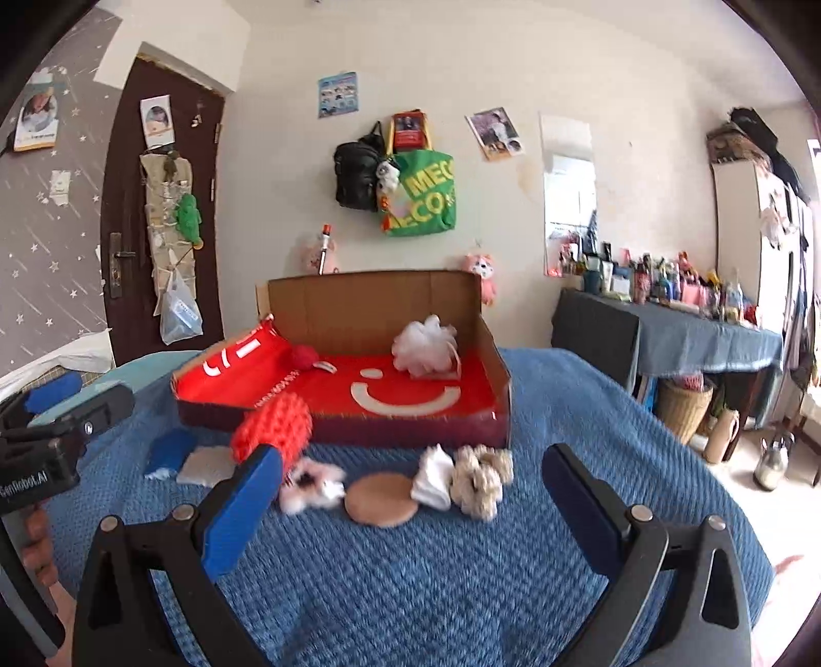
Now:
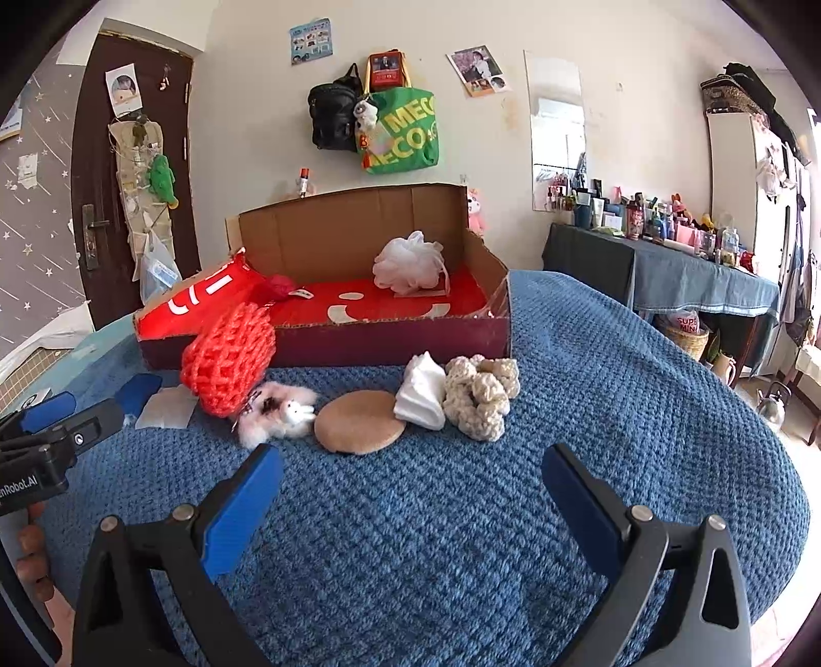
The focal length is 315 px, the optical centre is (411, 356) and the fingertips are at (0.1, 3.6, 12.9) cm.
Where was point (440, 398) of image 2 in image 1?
[447, 485]
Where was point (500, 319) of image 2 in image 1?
[501, 420]
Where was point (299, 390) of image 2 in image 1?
[330, 469]
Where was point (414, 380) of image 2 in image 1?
[427, 470]
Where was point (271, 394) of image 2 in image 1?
[306, 470]
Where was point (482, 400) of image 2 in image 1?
[480, 490]
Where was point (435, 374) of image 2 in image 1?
[445, 464]
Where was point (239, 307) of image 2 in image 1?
[283, 396]
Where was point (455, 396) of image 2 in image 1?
[460, 484]
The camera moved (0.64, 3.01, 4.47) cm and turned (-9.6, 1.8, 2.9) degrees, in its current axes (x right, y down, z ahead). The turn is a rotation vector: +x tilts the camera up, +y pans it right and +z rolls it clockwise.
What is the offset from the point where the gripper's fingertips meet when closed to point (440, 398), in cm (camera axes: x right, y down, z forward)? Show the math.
In image 1: (447, 485)
Lens distortion: too large to triangulate
Depth: about 17.9 cm
Right of the camera = (x - centre x) * depth / focal length = (440 - 411) * 17.9 / 315 = 1.6 cm
Down from the camera = (y - centre y) * depth / focal length = (398 - 356) * 17.9 / 315 = 2.4 cm
Offset = (right, down, depth) - fingertips = (1.6, 2.4, 17.9) - (0.1, 3.6, 12.9) = (1.5, -1.2, 5.0) cm
Would closing now pinch that exact spot? no
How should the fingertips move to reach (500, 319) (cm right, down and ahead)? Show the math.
In image 1: (501, 420)
Lens distortion: too large to triangulate
Depth: about 20.5 cm
Right of the camera: about 6.0 cm
Down from the camera: about -2.5 cm
Offset = (right, down, depth) - fingertips = (6.0, -2.5, 20.5) - (0.1, 3.6, 12.9) = (5.9, -6.1, 7.6) cm
Would closing now pinch that exact spot? no
